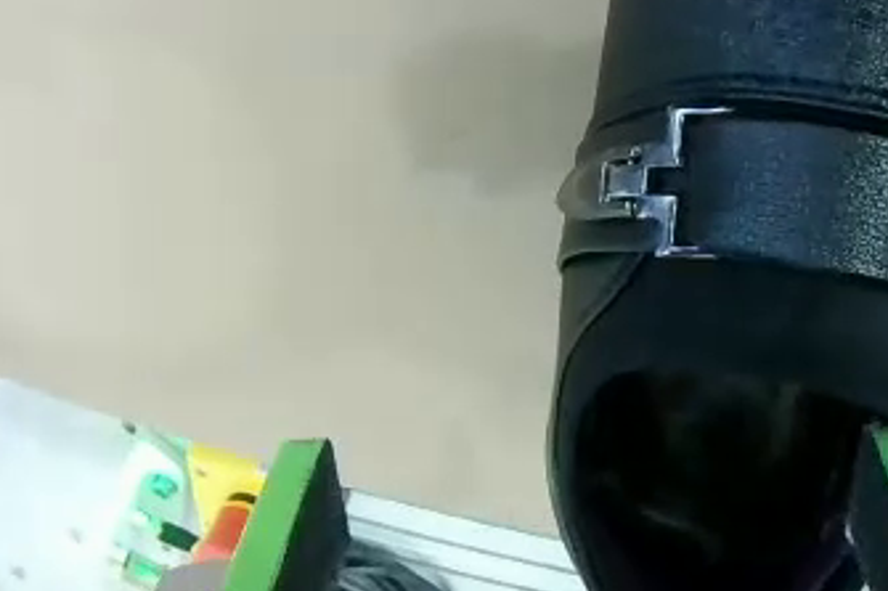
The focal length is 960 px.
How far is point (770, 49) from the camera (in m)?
0.141
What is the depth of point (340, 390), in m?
0.293
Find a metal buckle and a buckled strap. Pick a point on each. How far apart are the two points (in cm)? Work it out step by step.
Metal buckle: pixel (605, 189), depth ≈ 15.9 cm
Buckled strap: pixel (711, 186), depth ≈ 14.4 cm
Gap across the image ≈ 1.6 cm
Depth gap = 15.9 − 14.4 = 1.5 cm
Distance = √(gap across the image² + depth gap²) = √(1.6² + 1.5²) = 2.2 cm
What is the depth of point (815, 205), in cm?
13.7
